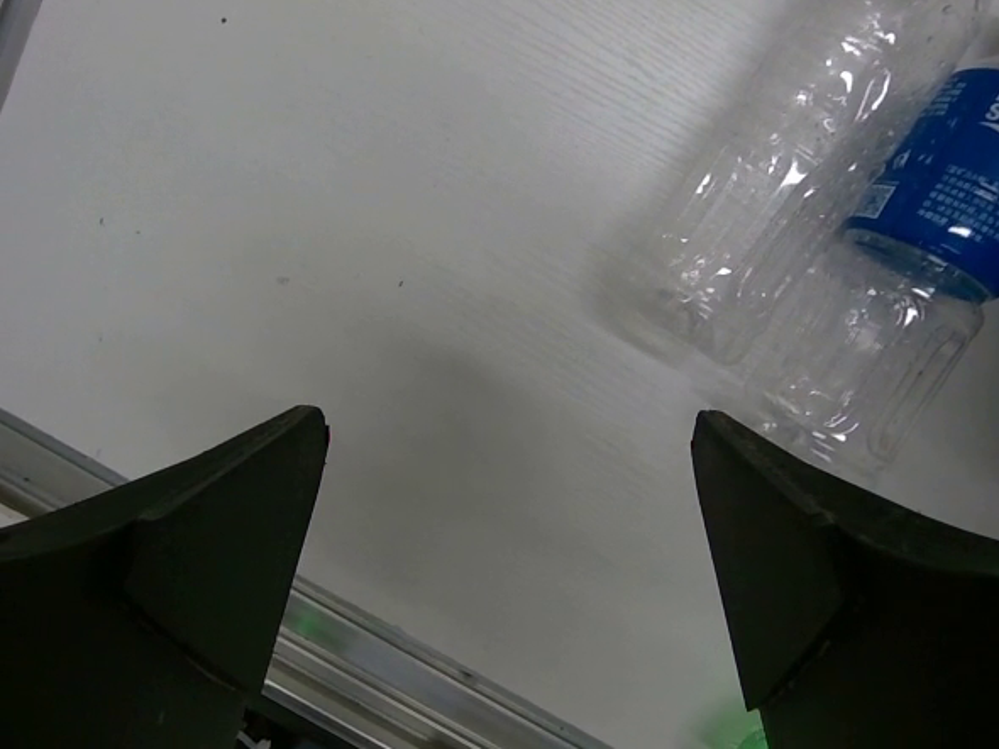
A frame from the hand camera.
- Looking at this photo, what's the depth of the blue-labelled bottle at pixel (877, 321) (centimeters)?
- ~30 cm
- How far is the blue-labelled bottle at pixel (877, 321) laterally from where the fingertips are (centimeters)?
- 16 cm right
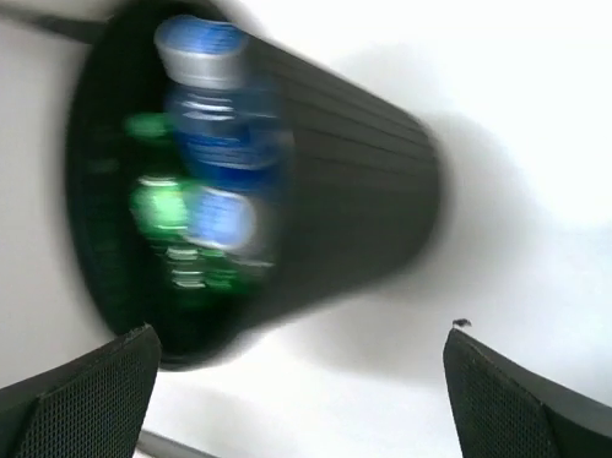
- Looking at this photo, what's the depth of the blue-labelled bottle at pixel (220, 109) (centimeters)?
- ~27 cm
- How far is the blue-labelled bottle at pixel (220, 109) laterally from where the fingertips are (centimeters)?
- 5 cm left
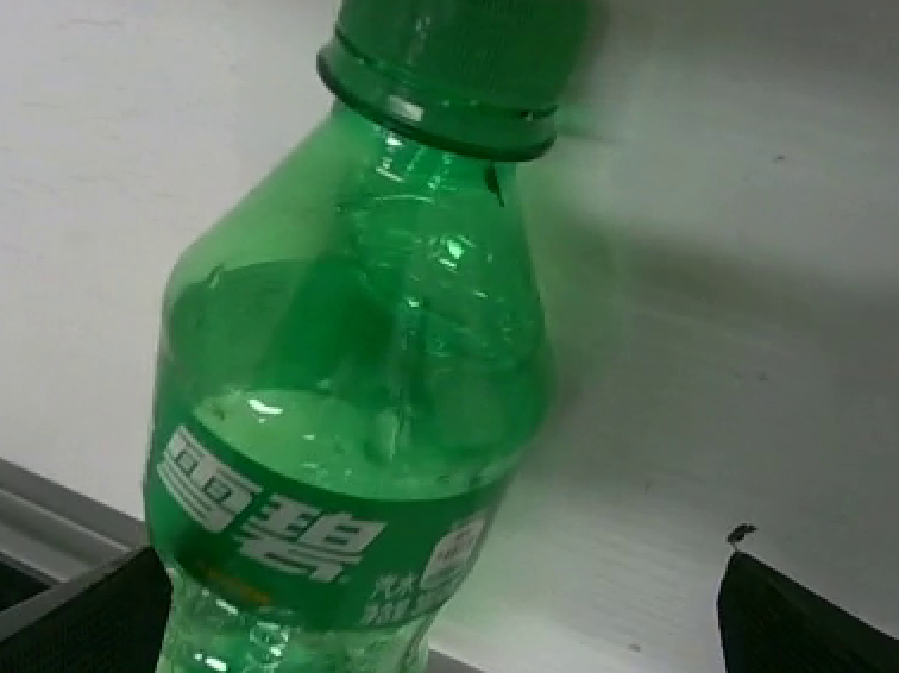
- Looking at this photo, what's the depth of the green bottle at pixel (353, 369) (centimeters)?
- ~13 cm
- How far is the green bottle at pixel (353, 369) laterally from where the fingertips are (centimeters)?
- 1 cm left
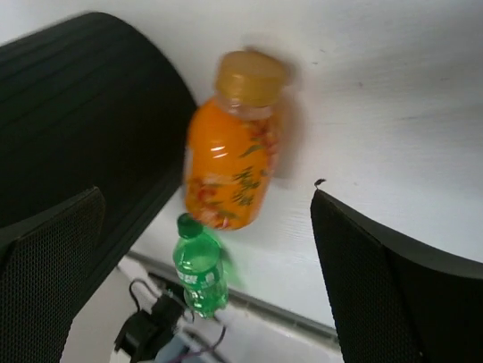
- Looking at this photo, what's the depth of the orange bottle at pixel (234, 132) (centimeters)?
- ~21 cm
